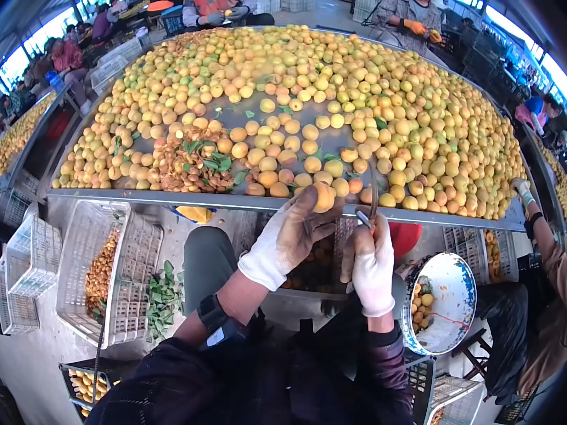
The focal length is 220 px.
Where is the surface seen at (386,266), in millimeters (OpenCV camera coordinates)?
(132, 68, 249)

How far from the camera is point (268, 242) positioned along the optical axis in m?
0.271

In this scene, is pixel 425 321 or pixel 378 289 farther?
pixel 425 321

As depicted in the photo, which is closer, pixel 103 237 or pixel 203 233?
pixel 203 233

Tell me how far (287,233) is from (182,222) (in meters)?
0.762

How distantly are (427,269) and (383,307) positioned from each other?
0.610 metres

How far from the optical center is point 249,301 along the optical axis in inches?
10.57

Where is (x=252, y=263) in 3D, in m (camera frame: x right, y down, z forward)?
(-0.039, 0.064, 0.269)

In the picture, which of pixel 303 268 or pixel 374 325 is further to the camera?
pixel 303 268

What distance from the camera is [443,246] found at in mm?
882

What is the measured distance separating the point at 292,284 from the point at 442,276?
1.894 feet

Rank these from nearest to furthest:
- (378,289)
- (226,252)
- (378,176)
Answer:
(378,289), (226,252), (378,176)

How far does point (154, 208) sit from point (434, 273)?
1.220 meters

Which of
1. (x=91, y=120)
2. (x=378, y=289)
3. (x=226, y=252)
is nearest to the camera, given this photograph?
(x=378, y=289)

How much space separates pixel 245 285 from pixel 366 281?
15.3cm

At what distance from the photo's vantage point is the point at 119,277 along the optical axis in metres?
0.556

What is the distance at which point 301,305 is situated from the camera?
0.785 meters

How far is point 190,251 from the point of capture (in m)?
0.428

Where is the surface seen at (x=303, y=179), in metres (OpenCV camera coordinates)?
(0.044, -0.074, 0.485)

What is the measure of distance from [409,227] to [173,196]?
879 mm

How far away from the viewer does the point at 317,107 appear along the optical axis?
64.7 centimetres

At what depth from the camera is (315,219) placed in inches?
12.99

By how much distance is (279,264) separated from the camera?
0.272m
